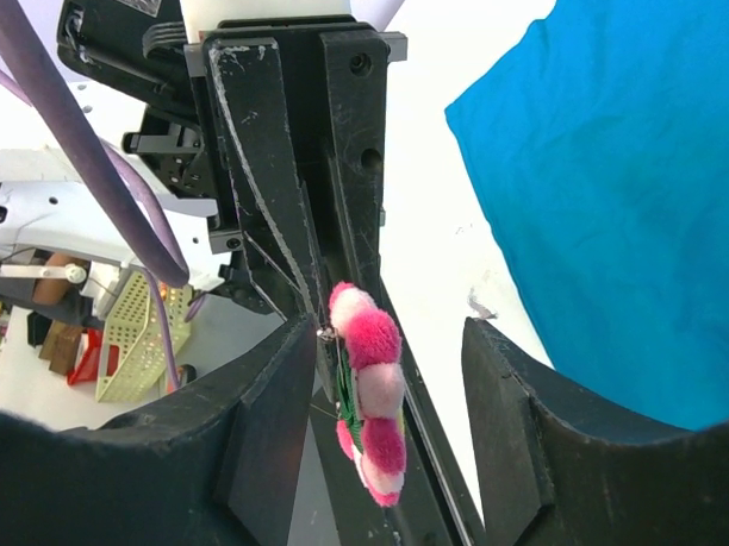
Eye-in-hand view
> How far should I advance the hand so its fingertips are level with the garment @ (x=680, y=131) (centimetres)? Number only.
21.3
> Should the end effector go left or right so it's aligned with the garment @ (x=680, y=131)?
right
